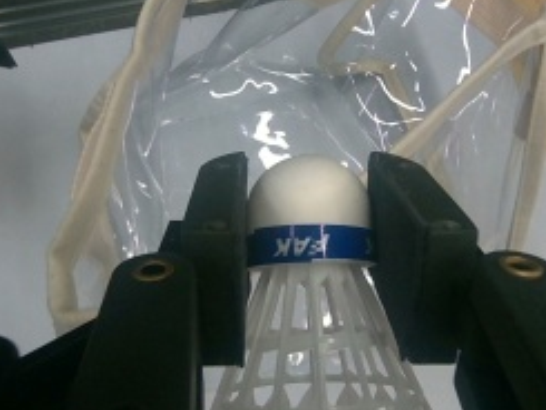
1. Estimate how far from the lens pixel x=529, y=166 is. No need to be exact. Don't use digits.
twenty-four centimetres
2. Distance of pixel x=237, y=342 from the lens? No need to be exact. Don't use digits.
eight centimetres
3. How far from the camera would you say pixel x=7, y=21 is? No need to be exact. Don't use digits.
one hundred fifteen centimetres
4. From pixel x=7, y=21, how far is pixel x=444, y=377? No need to be exact. Don't use digits.
one hundred twenty-four centimetres
5. How far does pixel x=475, y=174 lie from the point of view of this shot? No need to be exact. Don't use digits.
thirty-seven centimetres
6. How far does the camera sit from pixel x=480, y=132? No need to be exact. Don't use digits.
thirty-eight centimetres
7. Would pixel x=288, y=286 be farther from the viewpoint than pixel x=444, y=377?
nope
